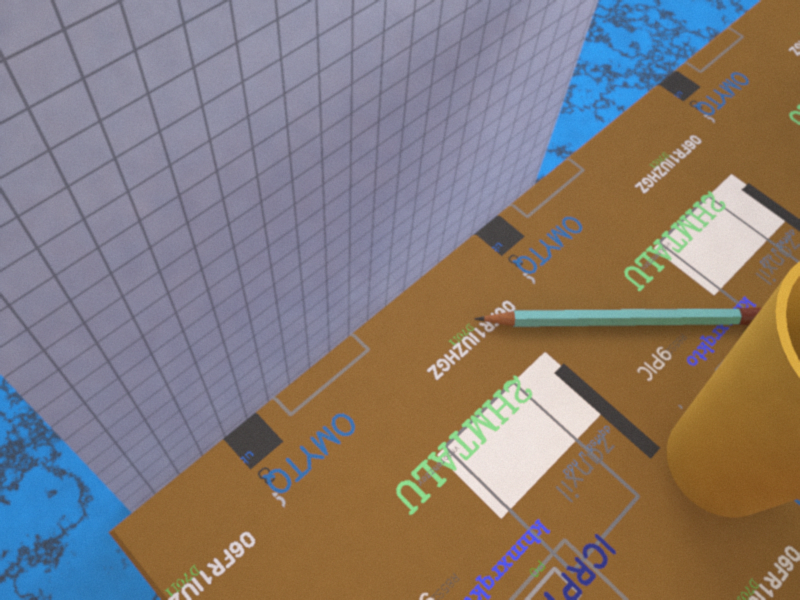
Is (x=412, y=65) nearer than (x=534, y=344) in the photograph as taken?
No

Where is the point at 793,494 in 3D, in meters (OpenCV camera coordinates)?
(0.135, 0.067, 0.264)

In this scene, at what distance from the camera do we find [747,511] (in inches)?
11.65

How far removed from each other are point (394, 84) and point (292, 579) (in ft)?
2.061

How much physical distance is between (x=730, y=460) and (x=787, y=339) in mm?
66

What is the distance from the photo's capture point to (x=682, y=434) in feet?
0.988

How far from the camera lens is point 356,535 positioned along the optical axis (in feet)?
0.970

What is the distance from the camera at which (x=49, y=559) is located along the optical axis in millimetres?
1040

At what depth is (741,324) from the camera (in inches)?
13.76

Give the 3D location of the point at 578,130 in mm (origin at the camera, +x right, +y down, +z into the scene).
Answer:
(346, -329, 1488)

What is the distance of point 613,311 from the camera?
0.344 meters

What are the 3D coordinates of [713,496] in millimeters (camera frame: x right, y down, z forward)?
(120, 75, 295)

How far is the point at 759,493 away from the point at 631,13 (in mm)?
1601

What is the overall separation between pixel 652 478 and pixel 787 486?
0.064m

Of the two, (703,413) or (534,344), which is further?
(534,344)

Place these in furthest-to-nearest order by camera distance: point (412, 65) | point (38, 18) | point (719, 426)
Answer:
point (412, 65) > point (38, 18) > point (719, 426)

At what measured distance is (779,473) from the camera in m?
0.251

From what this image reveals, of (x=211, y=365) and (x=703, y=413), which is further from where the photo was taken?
(x=211, y=365)

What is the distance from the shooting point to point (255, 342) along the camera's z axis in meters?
0.997

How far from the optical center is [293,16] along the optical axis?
630 millimetres

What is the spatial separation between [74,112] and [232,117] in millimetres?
153

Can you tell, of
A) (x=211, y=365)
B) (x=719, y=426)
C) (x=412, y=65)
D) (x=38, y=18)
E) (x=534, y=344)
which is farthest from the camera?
(x=211, y=365)

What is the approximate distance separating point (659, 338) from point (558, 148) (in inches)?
46.08
